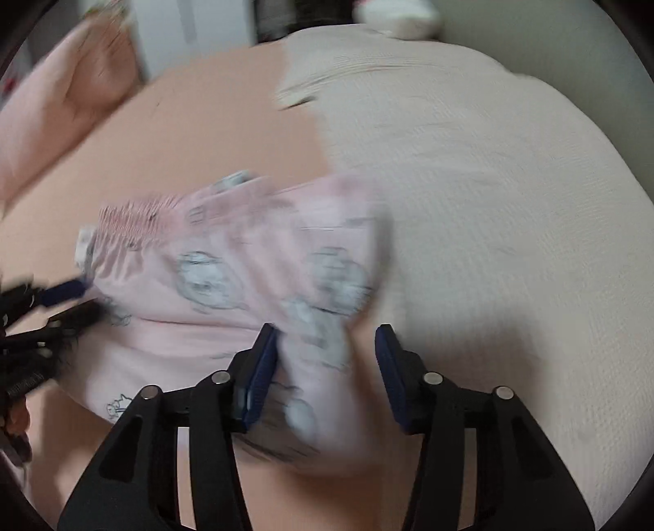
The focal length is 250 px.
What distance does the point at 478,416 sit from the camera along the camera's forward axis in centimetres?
5.8

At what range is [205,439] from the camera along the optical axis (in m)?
0.048

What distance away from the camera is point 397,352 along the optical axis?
0.088 metres

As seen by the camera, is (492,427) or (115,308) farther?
(115,308)

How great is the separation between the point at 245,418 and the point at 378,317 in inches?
2.97

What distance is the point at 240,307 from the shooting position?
115 millimetres

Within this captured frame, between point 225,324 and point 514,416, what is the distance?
0.127 metres

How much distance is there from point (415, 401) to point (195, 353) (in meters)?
0.103

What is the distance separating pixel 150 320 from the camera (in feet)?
0.401

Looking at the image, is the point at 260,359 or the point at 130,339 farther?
the point at 130,339

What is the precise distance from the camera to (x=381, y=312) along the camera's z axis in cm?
11.7

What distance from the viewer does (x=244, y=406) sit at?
6.6 cm

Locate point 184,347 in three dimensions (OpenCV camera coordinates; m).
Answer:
(-0.073, 0.039, 0.113)

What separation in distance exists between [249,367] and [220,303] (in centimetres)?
4.8

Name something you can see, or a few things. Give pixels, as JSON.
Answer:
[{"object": "cream knit blanket", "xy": [469, 184]}]

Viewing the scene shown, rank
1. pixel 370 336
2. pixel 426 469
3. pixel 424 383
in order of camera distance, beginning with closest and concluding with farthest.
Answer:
pixel 426 469
pixel 424 383
pixel 370 336

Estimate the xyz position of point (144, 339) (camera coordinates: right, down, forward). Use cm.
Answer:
(-10.5, 4.0, 11.7)

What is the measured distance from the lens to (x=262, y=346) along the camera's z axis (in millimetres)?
93
